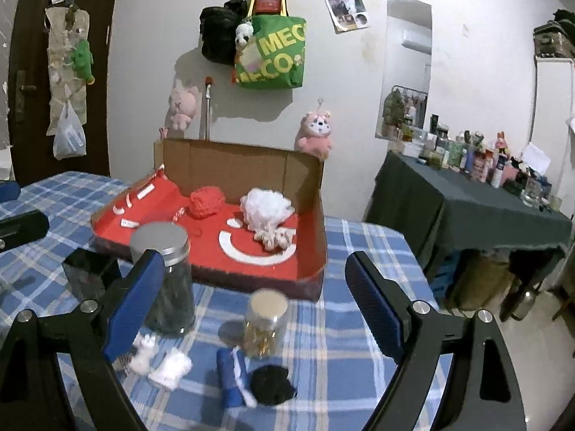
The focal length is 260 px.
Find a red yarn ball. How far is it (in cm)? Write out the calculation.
Position in the image: (206, 202)
Opposite edges: (187, 208), (224, 195)
Apparent size = sqrt((224 - 187)**2 + (208 - 195)**2) = 39 px
True size ~ 8.0 cm
Depth = focal length * true size / apparent size = 260 * 8.0 / 39 = 53.3 cm
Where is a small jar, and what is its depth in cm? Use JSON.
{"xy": [265, 323], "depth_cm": 20.6}
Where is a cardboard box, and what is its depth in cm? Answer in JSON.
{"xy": [239, 169], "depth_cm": 54.3}
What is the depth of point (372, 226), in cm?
52.3
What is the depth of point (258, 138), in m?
1.420
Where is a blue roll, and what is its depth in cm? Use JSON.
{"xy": [232, 377], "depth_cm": 19.2}
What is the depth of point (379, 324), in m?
0.071
